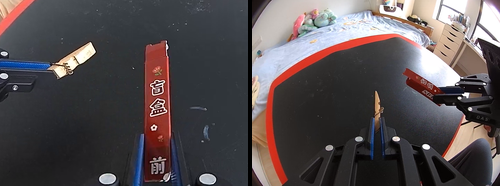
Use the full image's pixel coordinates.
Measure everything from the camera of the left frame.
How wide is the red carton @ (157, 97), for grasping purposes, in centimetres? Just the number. 1.6
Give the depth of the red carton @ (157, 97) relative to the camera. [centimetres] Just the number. 13.0
